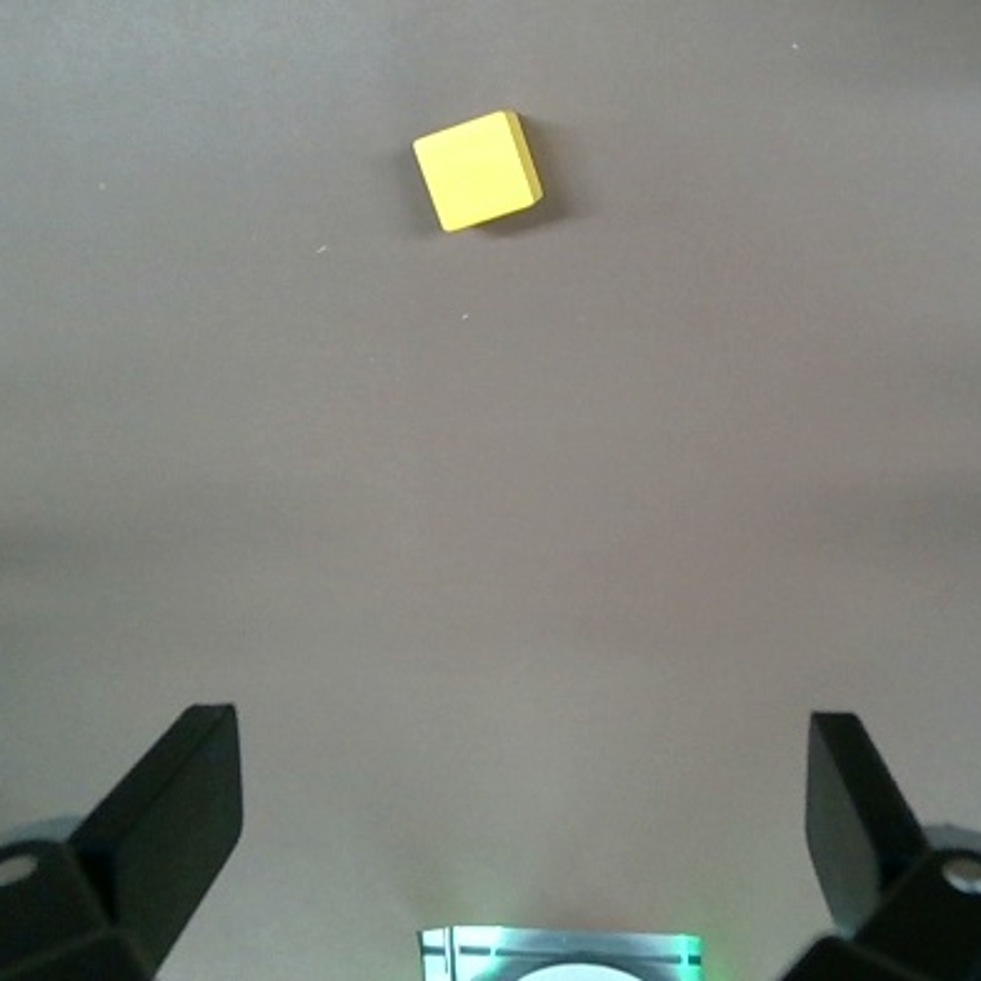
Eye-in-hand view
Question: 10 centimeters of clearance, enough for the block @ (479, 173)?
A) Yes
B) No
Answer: A)

